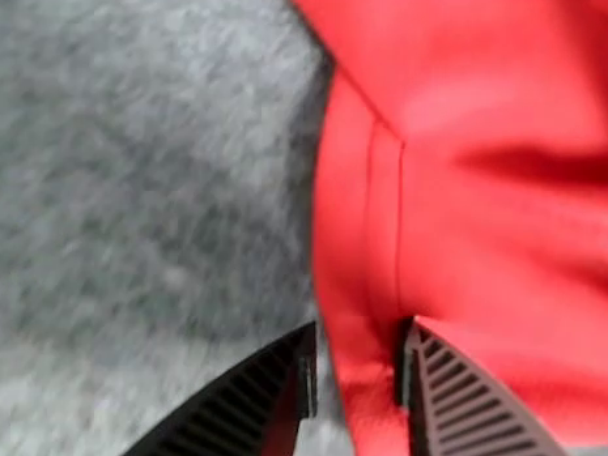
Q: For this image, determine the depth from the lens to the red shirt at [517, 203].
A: 118 mm.
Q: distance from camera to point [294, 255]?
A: 122 mm.
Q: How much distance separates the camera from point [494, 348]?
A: 121 mm.
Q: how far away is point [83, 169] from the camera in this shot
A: 120 mm.
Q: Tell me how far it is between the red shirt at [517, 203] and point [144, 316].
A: 80 mm.
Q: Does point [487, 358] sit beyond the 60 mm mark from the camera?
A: Yep.
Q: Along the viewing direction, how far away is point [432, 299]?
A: 120 mm.
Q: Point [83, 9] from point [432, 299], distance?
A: 88 mm.
